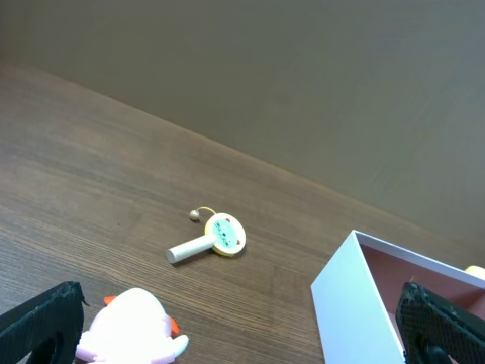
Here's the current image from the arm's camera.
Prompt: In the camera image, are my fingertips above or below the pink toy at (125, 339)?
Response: above

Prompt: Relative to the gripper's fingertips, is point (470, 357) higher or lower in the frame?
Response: lower

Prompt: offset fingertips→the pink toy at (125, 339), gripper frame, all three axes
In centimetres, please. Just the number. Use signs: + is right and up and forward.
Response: [-7.3, -10.7, +7.1]

